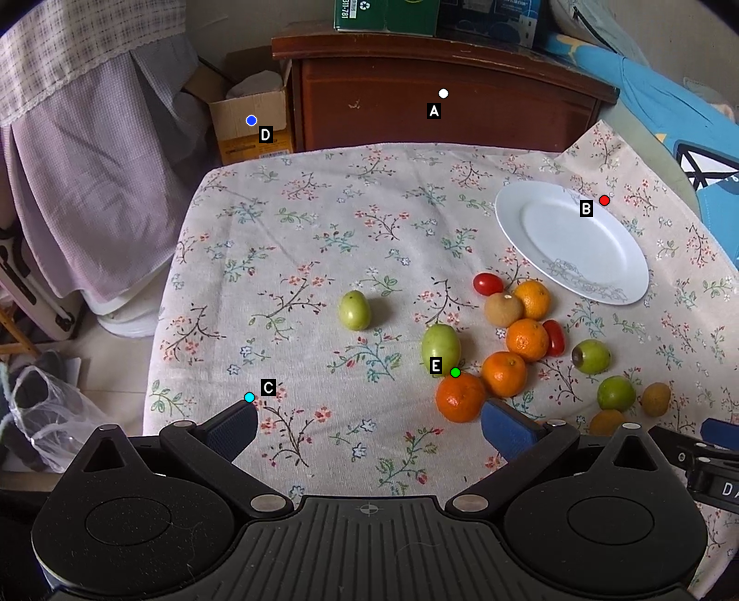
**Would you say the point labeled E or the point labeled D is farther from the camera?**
point labeled D

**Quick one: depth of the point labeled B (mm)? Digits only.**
403

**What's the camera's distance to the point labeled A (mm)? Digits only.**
363

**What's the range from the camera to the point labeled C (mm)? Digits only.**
219

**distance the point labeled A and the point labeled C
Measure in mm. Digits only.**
409

